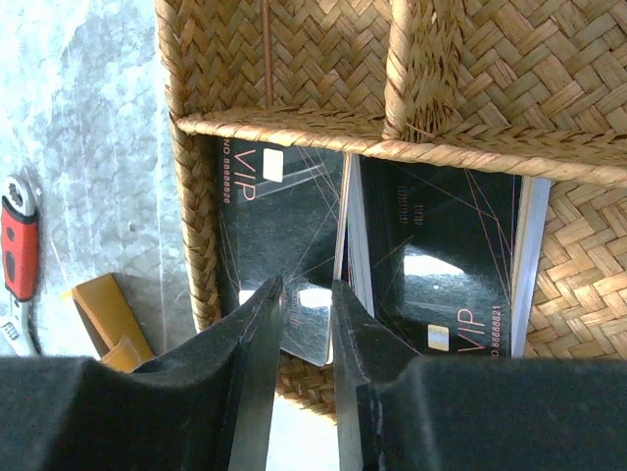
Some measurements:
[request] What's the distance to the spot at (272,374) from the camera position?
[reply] 118 mm, roughly.
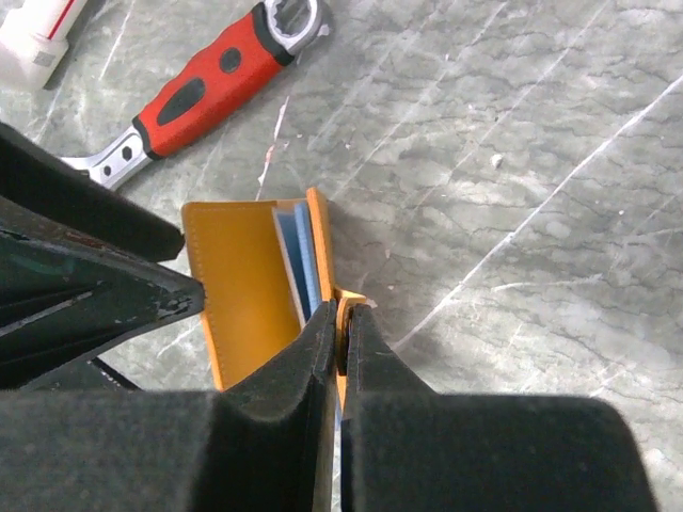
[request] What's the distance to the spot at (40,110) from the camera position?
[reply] 338 mm, roughly.
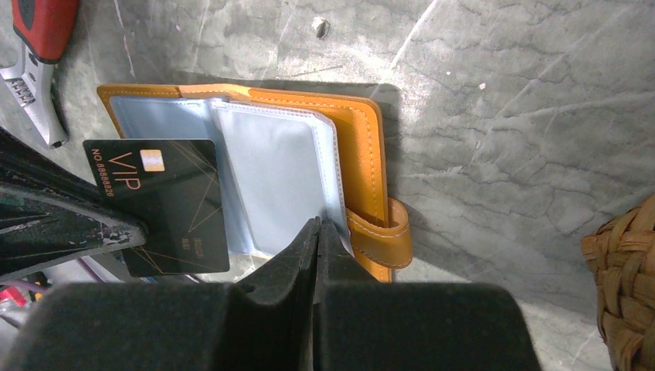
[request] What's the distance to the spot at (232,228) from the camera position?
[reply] 184 mm, roughly.
